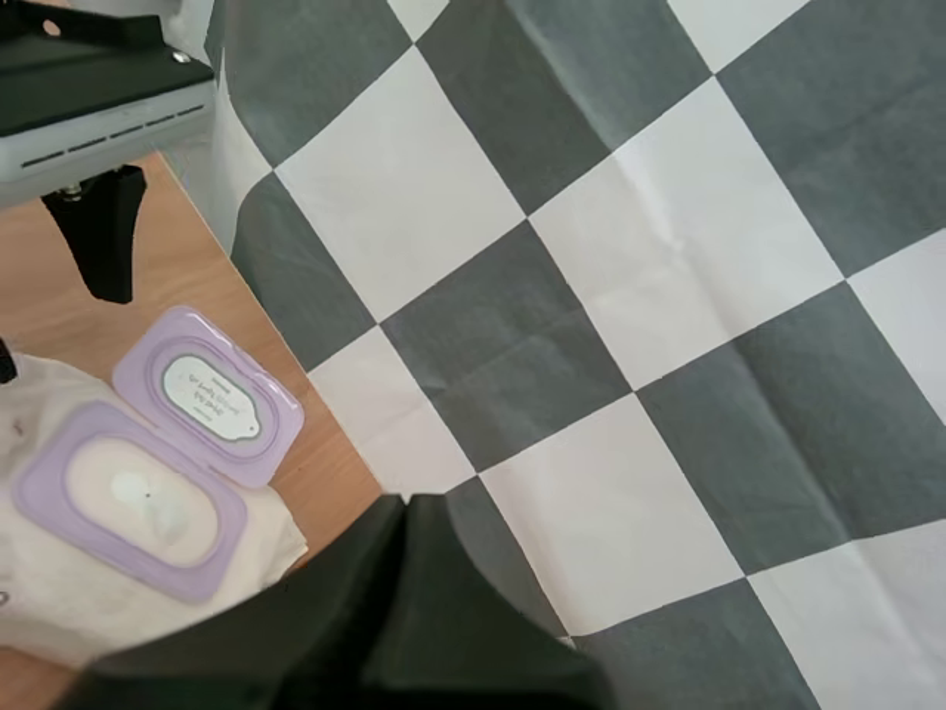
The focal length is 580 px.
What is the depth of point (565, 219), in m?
0.420
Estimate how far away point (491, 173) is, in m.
0.431
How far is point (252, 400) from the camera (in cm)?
36.1
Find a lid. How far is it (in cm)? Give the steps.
Pixel: (201, 391)
Edge pixels: (142, 337), (280, 461)
Size in the image = sqrt((280 - 142)**2 + (461 - 337)**2) = 186 px
Actual size ~ 10.9 cm
Depth = focal length * actual size / size in the image = 580 * 10.9 / 186 = 34.0 cm
